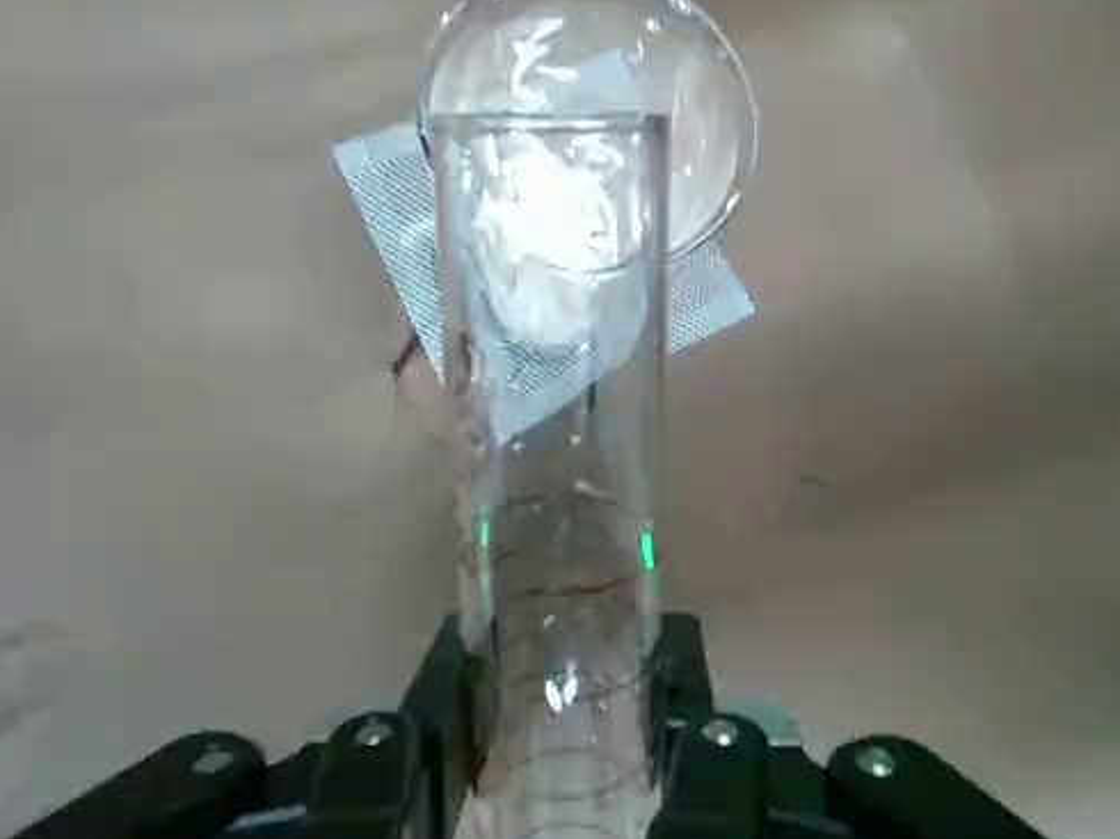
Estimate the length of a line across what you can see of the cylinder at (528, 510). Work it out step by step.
Actual span ≈ 3.1 cm
Edge pixels: (458, 511), (657, 509)
Span in pixels = sqrt((657 - 458)^2 + (511 - 509)^2) = 199 px
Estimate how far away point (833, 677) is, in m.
0.470
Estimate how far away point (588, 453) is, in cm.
13.6
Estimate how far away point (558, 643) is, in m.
0.140
